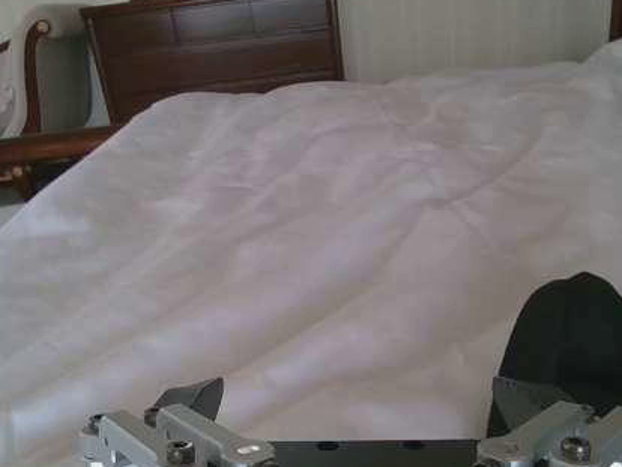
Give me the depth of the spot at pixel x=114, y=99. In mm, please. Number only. 2832
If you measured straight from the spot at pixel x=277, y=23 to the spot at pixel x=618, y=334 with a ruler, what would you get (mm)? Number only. 2694
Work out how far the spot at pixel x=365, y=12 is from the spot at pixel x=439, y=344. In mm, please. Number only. 3130
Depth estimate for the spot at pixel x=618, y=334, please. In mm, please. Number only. 286
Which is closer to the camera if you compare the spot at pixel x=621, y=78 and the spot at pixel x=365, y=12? spot at pixel x=621, y=78
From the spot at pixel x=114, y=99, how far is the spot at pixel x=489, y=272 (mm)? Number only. 2707
